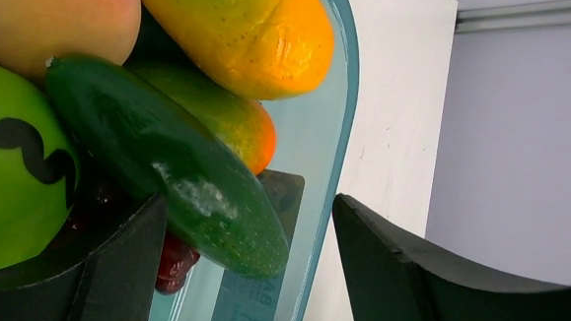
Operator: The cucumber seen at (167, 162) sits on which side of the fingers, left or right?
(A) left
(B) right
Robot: A
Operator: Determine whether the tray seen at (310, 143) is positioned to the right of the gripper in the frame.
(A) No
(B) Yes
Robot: B
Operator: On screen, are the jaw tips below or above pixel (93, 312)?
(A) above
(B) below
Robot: A
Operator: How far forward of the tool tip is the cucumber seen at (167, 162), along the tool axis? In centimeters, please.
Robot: 1.2 centimeters
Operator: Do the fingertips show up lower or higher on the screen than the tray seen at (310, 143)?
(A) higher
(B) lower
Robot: B
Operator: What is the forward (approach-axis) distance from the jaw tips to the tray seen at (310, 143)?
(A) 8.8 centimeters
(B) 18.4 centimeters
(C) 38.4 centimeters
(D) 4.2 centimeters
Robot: A
